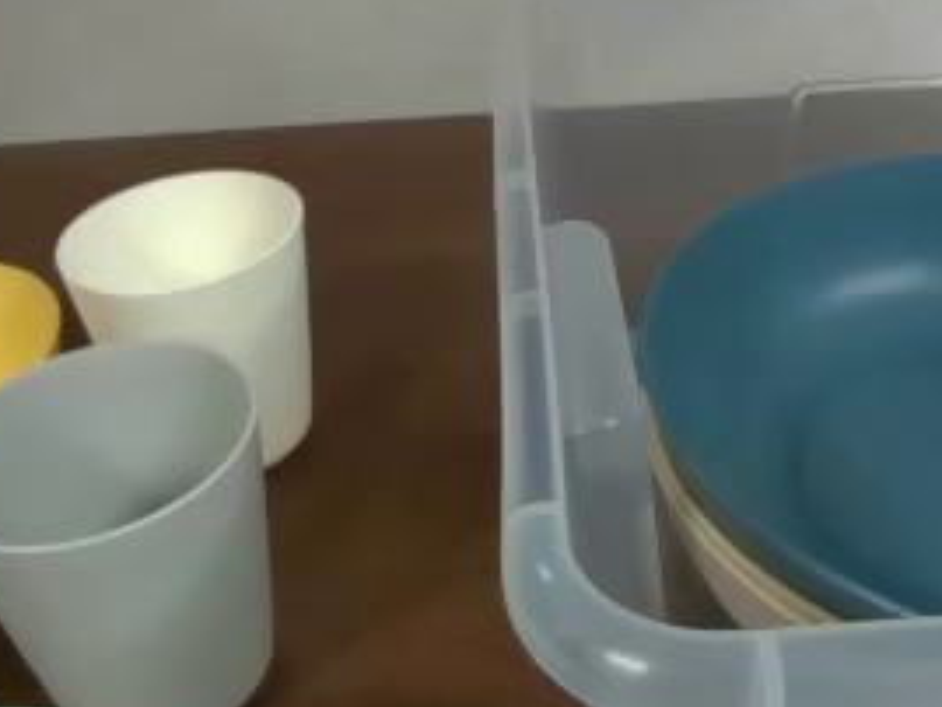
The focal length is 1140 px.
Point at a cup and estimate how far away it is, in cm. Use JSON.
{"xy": [183, 253], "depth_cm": 37.8}
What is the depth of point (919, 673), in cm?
15.3
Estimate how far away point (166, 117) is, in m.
0.643
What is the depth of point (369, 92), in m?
0.631
